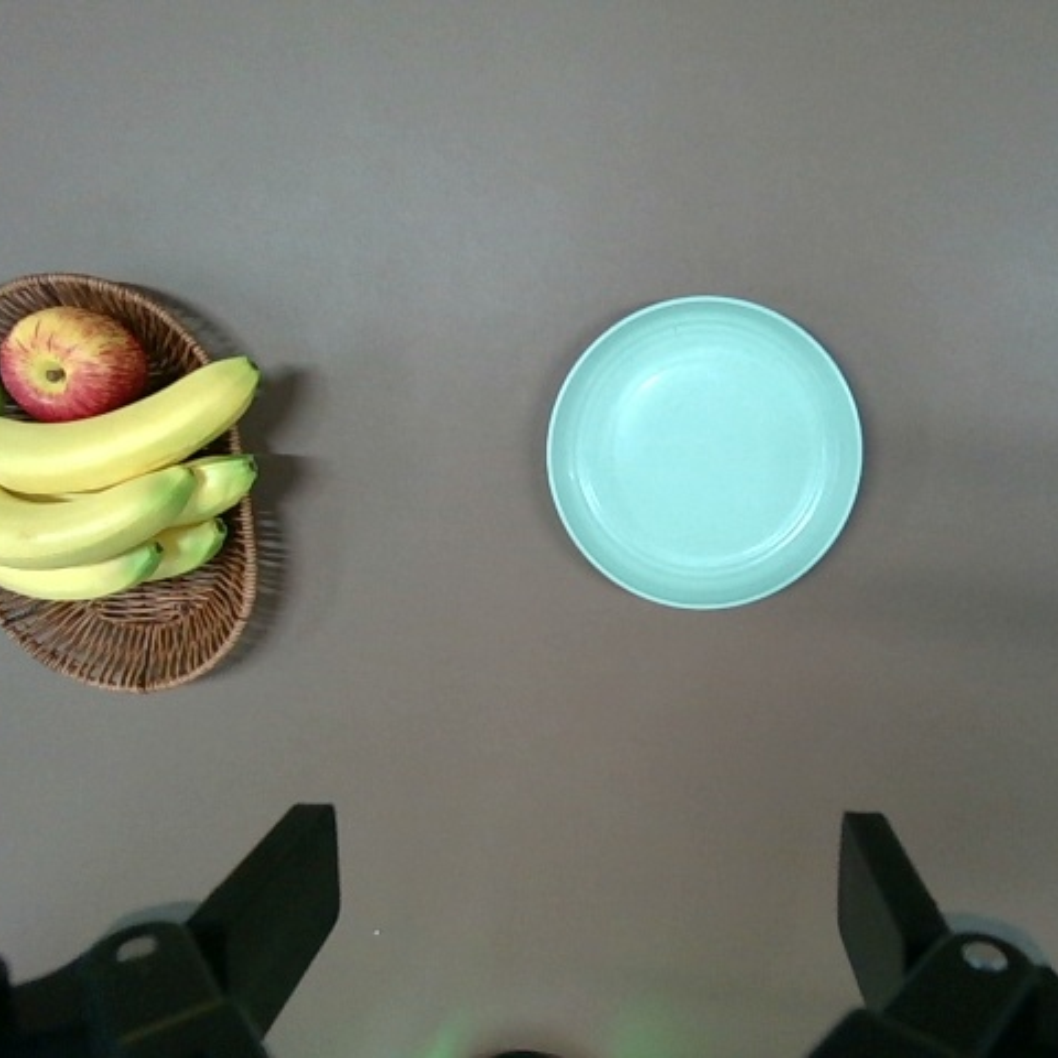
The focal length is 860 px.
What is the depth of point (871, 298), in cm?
53.8
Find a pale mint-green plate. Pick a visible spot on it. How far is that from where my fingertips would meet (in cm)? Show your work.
Where the fingertips would meet: pixel (590, 861), depth ≈ 16.4 cm
Pale mint-green plate: pixel (704, 428), depth ≈ 55.8 cm
Ahead = object depth - fingertip depth = 55.8 - 16.4 = 39.4 cm
Right of the fingertips ≈ 5.0 cm
Down from the fingertips ≈ -13.4 cm
Total distance = √(ahead² + right² + down²) = √(39.4² + 5.0² + (-13.4)²) = 41.9 cm
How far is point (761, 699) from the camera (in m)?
0.60
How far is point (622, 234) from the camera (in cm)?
53.6
